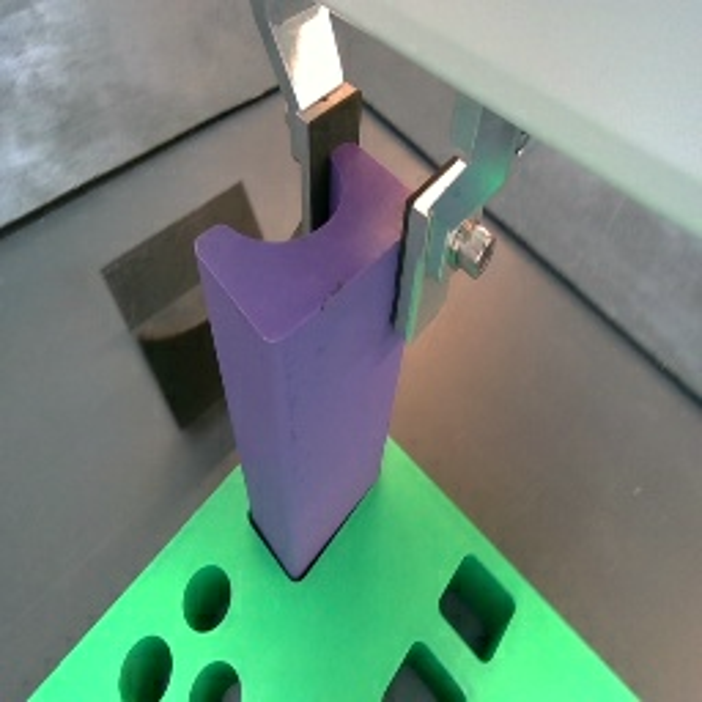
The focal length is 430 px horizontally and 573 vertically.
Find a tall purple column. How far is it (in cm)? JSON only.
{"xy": [308, 344], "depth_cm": 11.1}
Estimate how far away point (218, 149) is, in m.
0.43
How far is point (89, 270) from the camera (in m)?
0.36
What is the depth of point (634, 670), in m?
0.22
